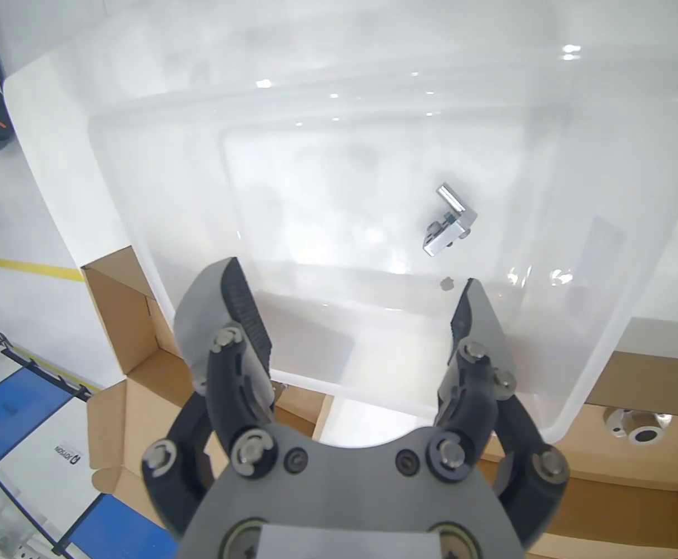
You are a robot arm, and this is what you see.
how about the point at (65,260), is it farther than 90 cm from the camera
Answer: Yep
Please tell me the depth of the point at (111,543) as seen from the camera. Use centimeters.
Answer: Around 137.4 cm
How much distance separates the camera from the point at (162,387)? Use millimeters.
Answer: Around 410 mm
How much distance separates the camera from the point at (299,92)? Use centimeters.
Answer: Around 19.0 cm
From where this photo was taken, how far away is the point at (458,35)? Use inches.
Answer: Around 5.8 in
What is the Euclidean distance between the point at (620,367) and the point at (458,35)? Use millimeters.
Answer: Around 263 mm
